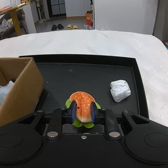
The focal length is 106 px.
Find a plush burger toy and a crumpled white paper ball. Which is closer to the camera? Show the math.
Plush burger toy: at (82, 106), depth ≈ 13.1 cm
Crumpled white paper ball: at (120, 90), depth ≈ 22.5 cm
Depths: 13.1 < 22.5
Closer to the camera: plush burger toy
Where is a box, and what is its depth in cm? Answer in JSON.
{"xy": [6, 87], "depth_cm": 17.4}
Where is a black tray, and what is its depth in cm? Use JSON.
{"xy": [89, 76], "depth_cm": 29.7}
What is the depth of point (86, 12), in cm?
232.3
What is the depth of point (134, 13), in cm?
116.0
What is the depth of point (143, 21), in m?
1.206
